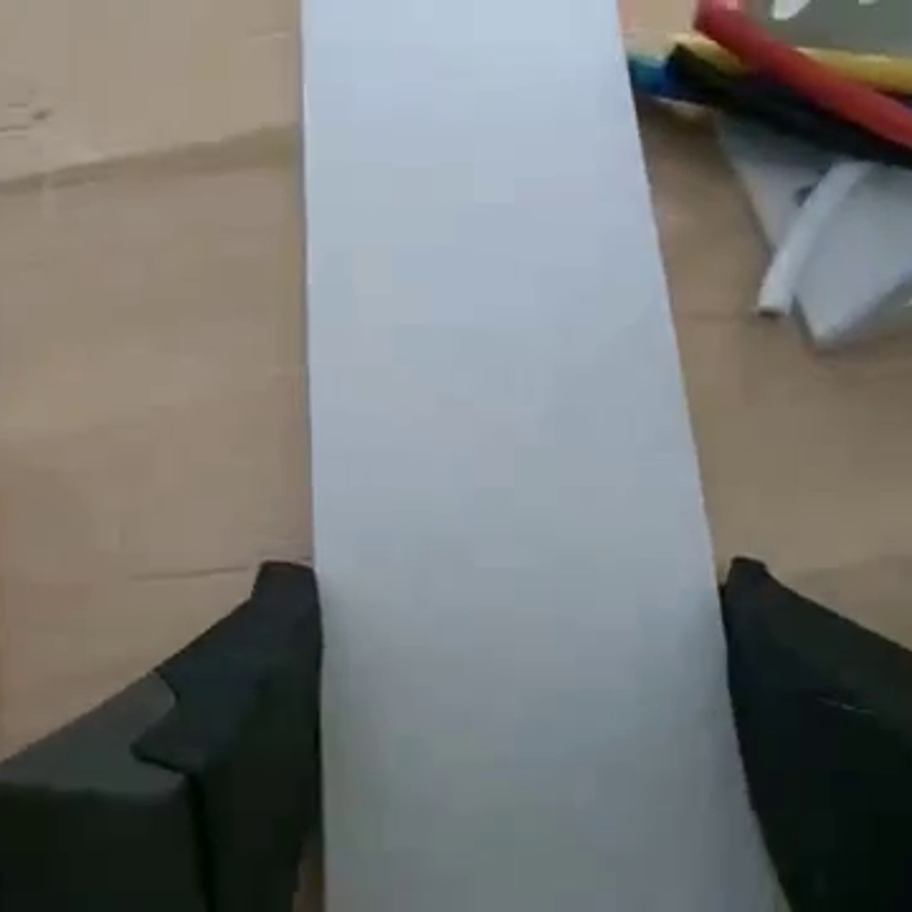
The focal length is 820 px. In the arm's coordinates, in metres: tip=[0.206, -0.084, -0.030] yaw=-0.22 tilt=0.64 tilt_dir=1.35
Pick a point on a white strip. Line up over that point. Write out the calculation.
White strip: at (500, 457)
Where the gripper would land: (515, 605)
Error right in the picture ≈ -0.003 m
Error up in the picture ≈ 0.016 m
Picture right, in the arm's axes = (cos(yaw), sin(yaw)) = (cos(-0.22), sin(-0.22)) = (0.976, -0.218)
Picture up, in the arm's axes = (-sin(yaw), cos(yaw)) = (0.218, 0.976)
Move = error right × picture right + error up × picture up = -0.003 × (0.976, -0.218) + 0.016 × (0.218, 0.976) = (0.001, 0.016) m
New position = tip + move = (0.206, -0.084) + (0.001, 0.016) = (0.207, -0.068) m
Distance to move = √(0.001² + 0.016²) = 0.016 m
Lined up before the move (within 0.02 m)? 0.016 < 0.02, so yes
